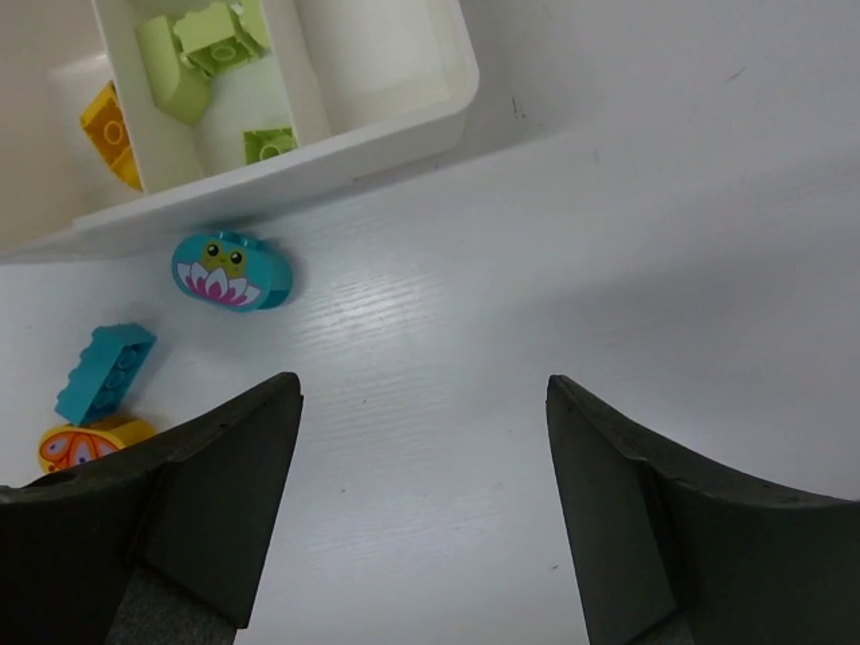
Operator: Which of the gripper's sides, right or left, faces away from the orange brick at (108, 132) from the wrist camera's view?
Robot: right
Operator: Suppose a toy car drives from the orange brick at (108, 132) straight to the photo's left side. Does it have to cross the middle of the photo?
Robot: no
